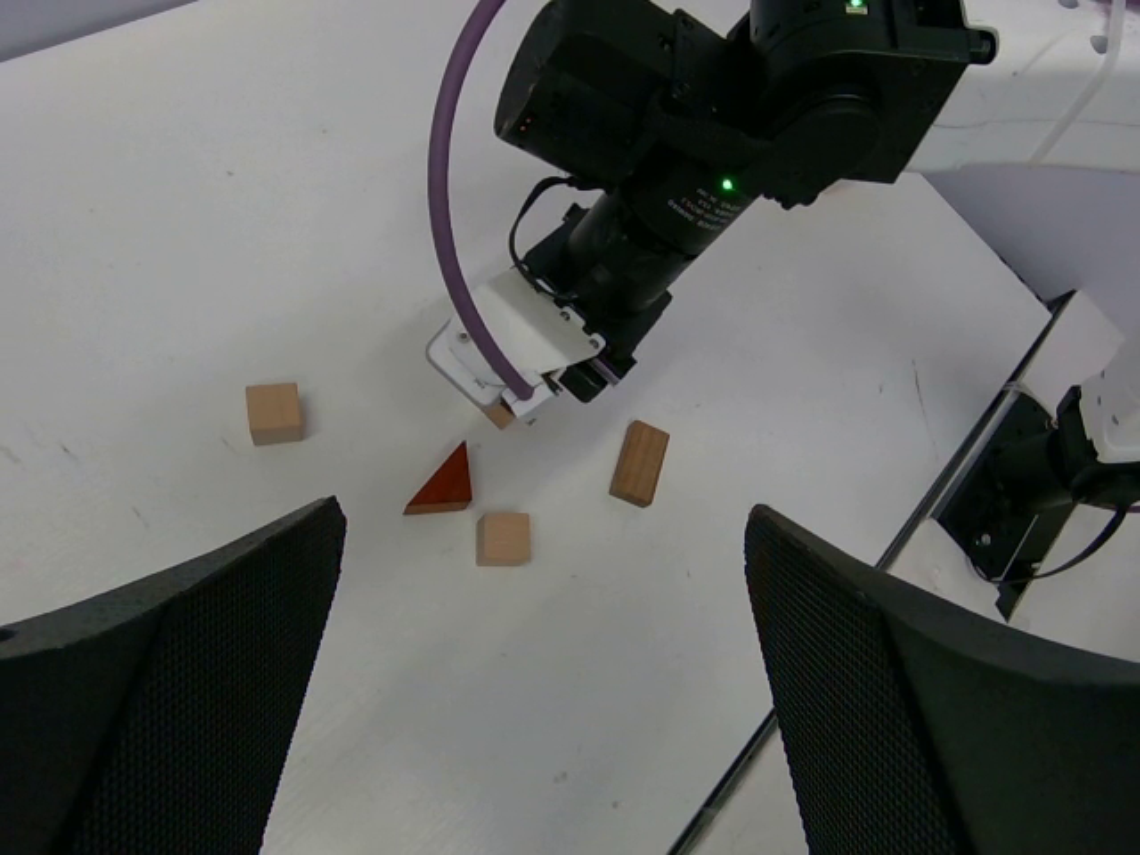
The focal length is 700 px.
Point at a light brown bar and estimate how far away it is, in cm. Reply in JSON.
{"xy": [638, 462], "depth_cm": 51.6}
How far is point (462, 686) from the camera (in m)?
0.439
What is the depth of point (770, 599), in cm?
12.8
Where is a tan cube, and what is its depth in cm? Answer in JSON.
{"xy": [503, 538], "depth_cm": 44.8}
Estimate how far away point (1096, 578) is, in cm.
65.1
